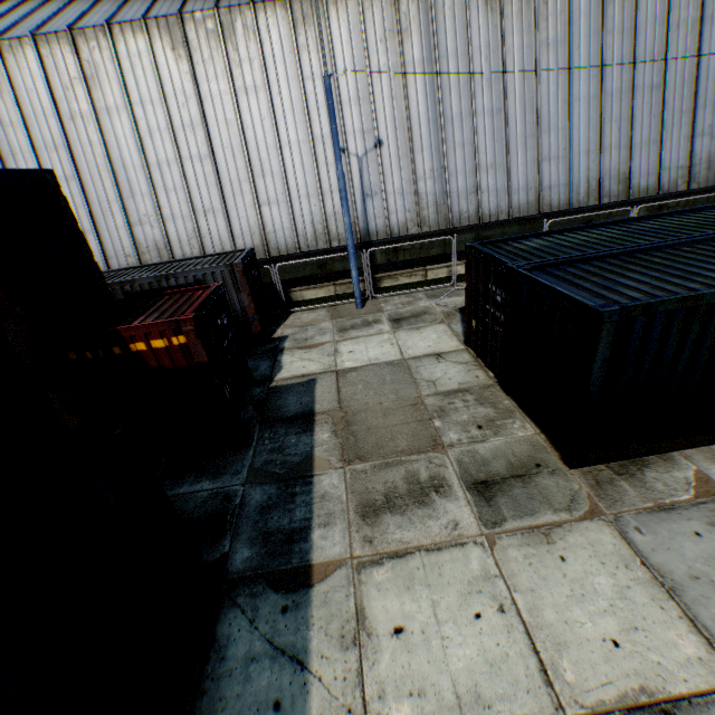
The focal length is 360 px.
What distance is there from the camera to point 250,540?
5.98m

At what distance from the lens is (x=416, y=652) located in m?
4.31

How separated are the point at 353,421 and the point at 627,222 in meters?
8.95

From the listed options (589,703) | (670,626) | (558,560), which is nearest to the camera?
(589,703)

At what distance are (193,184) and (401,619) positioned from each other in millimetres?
17529

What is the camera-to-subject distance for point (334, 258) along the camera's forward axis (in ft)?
55.9

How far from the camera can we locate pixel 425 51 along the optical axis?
49.4 feet

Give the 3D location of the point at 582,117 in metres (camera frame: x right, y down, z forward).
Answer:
(10.12, -10.78, 16.08)

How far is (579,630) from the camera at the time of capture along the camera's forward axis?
14.1 feet

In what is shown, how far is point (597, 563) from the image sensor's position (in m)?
4.91

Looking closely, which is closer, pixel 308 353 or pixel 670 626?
pixel 670 626

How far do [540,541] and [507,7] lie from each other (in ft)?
65.8

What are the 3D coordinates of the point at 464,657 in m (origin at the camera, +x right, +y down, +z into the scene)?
(1.26, 3.53, 4.21)

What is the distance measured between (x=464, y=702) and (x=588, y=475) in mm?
4035

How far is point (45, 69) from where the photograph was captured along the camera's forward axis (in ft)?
47.3

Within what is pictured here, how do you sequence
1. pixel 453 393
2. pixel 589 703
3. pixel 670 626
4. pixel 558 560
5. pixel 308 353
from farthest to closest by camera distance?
1. pixel 308 353
2. pixel 453 393
3. pixel 558 560
4. pixel 670 626
5. pixel 589 703

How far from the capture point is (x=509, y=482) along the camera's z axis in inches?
247

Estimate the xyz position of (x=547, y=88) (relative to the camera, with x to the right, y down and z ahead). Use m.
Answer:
(8.37, -11.80, 15.70)

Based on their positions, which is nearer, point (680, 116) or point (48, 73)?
point (48, 73)

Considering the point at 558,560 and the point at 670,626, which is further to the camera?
the point at 558,560

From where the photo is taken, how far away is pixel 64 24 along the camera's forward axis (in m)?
14.9

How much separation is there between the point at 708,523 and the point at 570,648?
117 inches

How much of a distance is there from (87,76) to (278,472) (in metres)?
18.2
